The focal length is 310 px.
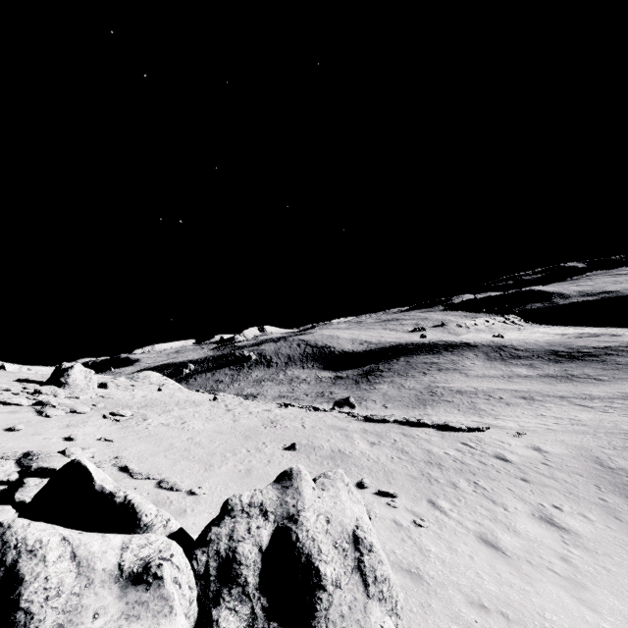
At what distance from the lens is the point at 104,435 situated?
1461 centimetres

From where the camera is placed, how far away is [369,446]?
55.7 feet

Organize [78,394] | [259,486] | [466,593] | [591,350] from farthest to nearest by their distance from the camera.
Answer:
[591,350]
[78,394]
[259,486]
[466,593]

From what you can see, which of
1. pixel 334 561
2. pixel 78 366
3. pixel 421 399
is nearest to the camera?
pixel 334 561

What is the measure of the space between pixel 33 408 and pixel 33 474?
10799mm

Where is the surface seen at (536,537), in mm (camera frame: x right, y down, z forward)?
(6934, 6965, 9797)

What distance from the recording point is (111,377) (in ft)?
137

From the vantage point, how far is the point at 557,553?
9023mm

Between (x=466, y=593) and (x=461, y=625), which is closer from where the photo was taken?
(x=461, y=625)

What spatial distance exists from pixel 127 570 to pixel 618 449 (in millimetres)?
23070

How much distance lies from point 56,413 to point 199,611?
55.5 feet

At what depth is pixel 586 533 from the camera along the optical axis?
10.1 metres

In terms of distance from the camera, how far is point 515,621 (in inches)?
250

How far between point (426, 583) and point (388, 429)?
13992 millimetres

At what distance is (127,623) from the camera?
3473mm

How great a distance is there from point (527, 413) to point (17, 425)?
39.6 meters

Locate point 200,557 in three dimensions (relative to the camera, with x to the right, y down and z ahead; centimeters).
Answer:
(-167, 359, 462)

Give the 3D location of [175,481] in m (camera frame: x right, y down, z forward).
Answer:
(-4.57, 5.51, 10.34)

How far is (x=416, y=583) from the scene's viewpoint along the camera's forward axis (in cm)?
711

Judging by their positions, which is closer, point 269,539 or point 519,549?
point 269,539

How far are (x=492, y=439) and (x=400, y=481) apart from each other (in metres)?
9.30

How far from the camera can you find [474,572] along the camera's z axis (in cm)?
776

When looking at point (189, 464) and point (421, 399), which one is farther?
point (421, 399)
